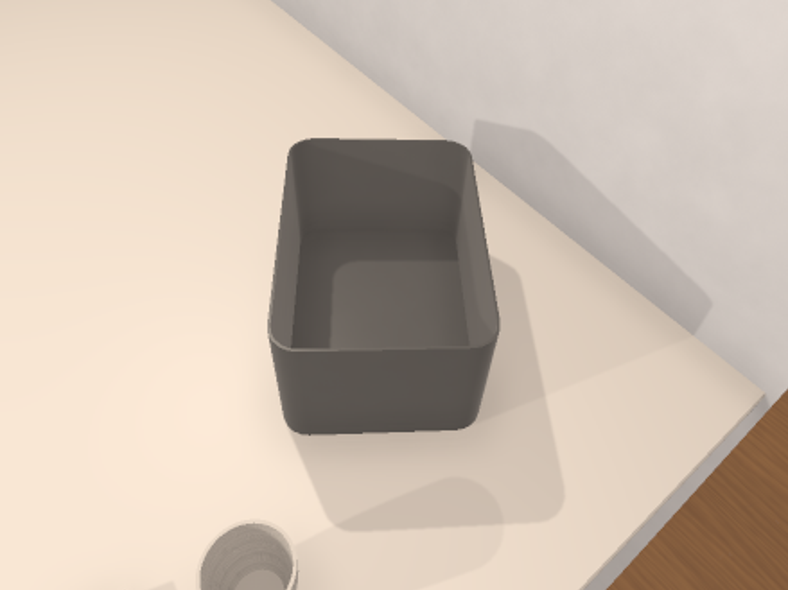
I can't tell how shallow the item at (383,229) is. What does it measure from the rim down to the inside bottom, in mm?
127 mm
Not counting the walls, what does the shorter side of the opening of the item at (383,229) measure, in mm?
171 mm
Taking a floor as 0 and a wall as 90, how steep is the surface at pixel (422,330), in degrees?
0°
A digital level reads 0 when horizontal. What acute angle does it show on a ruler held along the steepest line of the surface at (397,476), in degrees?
0°
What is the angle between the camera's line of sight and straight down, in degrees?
38°
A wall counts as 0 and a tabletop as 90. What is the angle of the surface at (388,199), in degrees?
0°
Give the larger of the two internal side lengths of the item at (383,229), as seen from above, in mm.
240 mm
